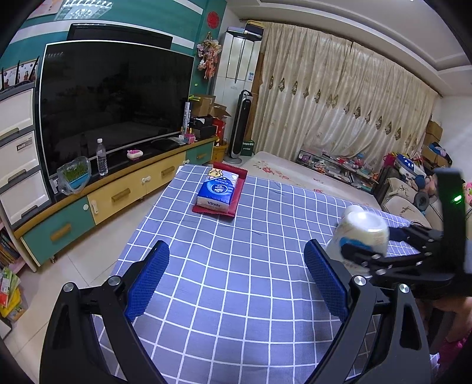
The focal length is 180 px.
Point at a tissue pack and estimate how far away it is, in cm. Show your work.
Location: (215, 193)
Edges: (202, 185), (232, 194)
Size in pixels = √((232 − 202)² + (194 − 185)²) = 31 px
Real size ≈ 5.0 cm
Depth = focal length × real size / size in pixels = 180 × 5.0 / 31 = 29.0 cm
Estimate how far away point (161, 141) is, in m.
1.47
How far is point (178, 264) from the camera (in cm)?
18.9
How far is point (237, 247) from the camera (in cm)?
23.0
